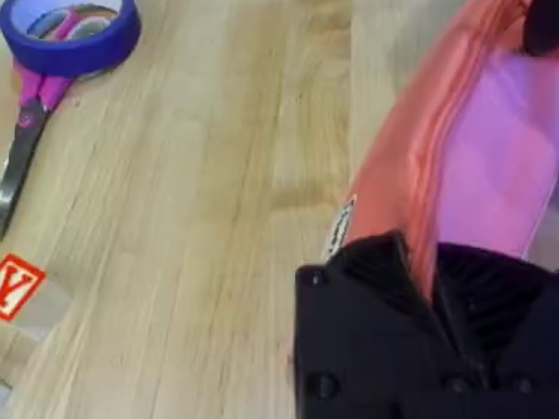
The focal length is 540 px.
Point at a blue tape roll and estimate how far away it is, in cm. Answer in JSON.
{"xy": [61, 58], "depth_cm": 38.0}
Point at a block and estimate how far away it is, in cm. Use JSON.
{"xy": [23, 298], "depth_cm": 27.4}
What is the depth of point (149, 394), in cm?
26.8
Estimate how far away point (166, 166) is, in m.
0.346
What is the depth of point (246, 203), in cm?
32.0
